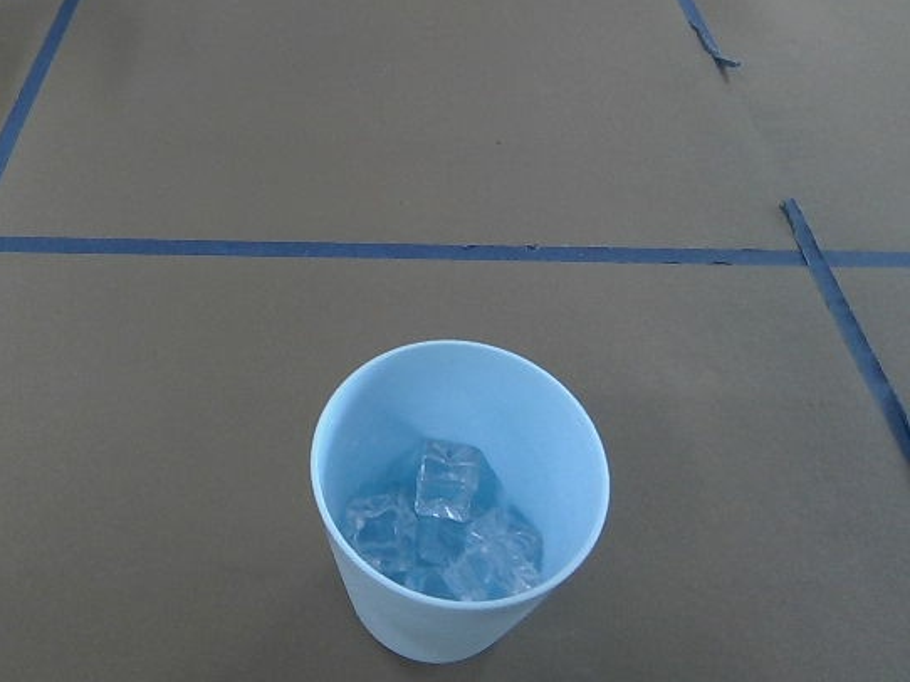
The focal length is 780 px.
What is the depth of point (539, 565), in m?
0.235
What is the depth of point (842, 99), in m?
0.454
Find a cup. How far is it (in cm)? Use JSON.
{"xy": [475, 393], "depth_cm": 23.7}
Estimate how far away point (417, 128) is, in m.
0.424
